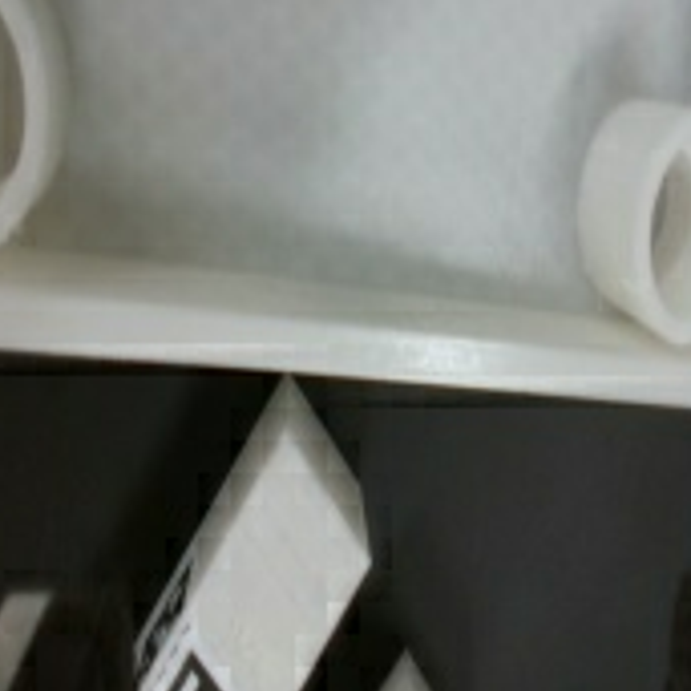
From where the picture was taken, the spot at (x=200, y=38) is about 14.8 cm away.
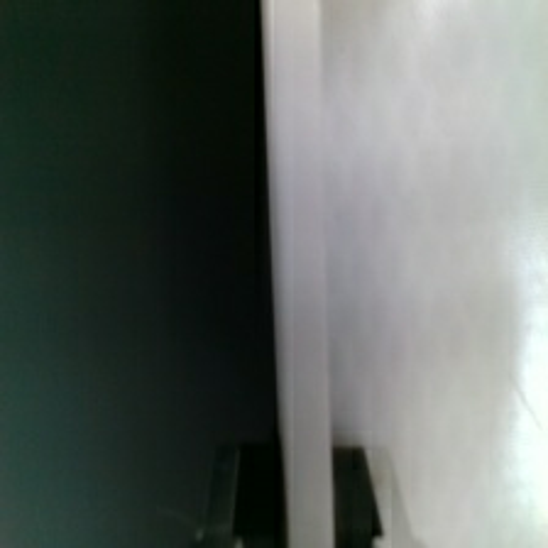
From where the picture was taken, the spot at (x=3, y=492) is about 11.3 cm away.
